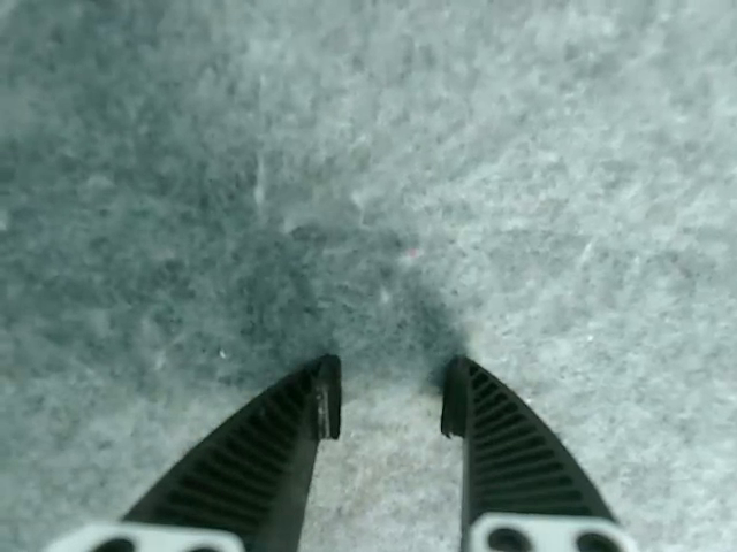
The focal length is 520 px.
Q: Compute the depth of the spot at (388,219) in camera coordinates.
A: Approximately 0.11 metres.
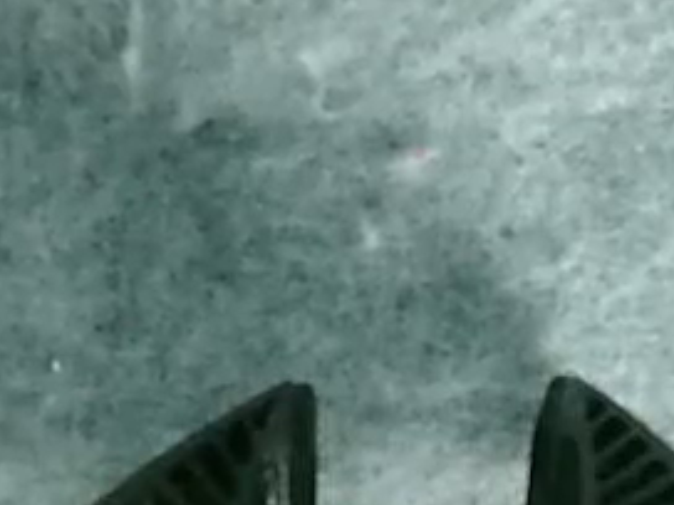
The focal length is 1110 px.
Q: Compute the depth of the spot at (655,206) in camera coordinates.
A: Approximately 0.13 metres.
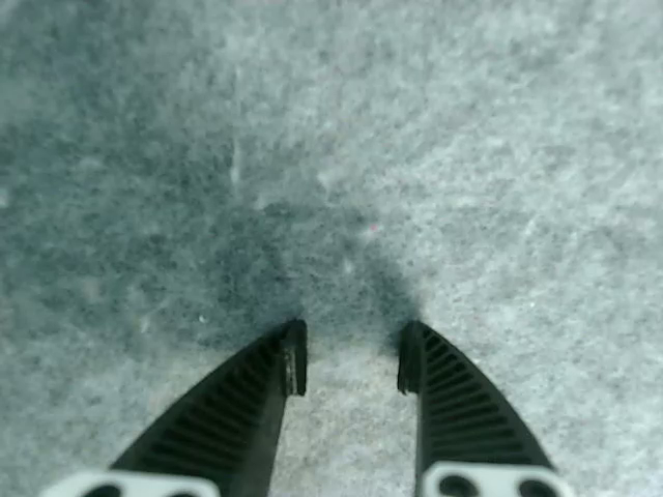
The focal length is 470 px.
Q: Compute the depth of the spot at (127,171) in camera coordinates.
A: Approximately 0.11 metres.
